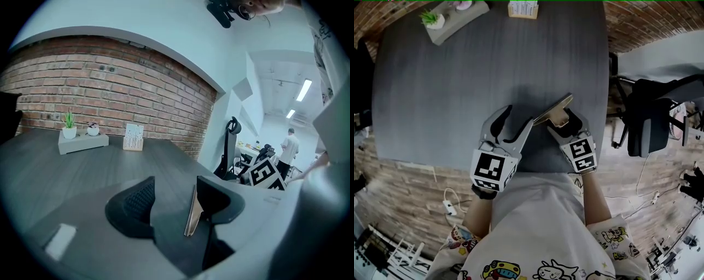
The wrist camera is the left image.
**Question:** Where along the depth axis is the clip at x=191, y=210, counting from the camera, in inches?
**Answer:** 6.9 inches

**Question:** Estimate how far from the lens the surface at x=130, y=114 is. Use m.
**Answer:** 0.521 metres

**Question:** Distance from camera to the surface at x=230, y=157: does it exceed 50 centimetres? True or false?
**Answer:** true

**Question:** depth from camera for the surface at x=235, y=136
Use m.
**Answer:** 0.916 metres

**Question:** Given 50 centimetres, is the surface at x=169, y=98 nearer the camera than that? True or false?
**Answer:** false

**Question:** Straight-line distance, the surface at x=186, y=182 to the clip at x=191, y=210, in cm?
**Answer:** 11.4 centimetres

